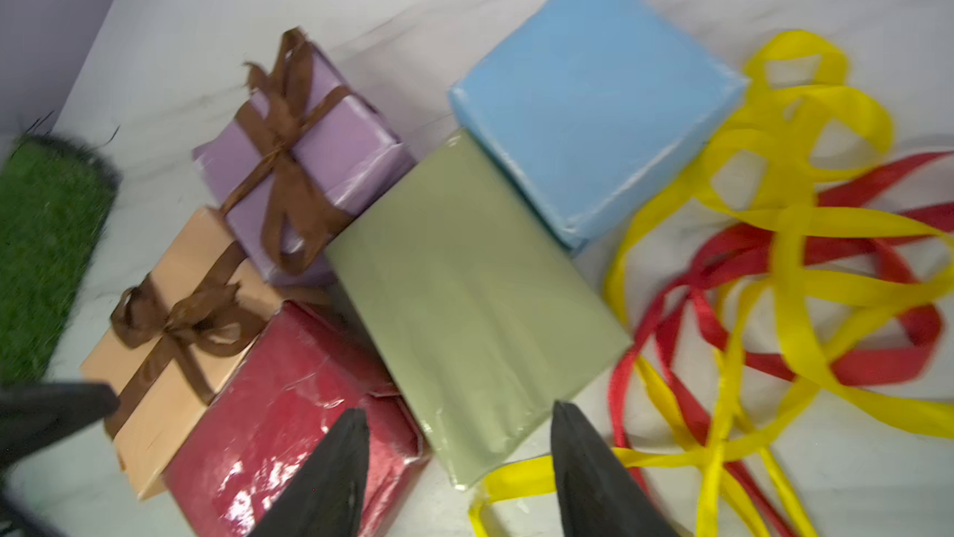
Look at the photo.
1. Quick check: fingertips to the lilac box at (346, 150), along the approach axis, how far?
7.7 inches.
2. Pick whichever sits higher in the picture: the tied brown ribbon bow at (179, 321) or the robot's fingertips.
The tied brown ribbon bow at (179, 321).
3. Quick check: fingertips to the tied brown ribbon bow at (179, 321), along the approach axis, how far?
6.1 inches.
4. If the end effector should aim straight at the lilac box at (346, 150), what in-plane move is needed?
Left by 3.2 inches; up by 0.3 inches.
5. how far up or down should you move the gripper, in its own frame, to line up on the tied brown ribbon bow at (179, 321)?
Down by 4.2 inches.
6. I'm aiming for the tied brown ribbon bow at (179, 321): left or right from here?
Left.
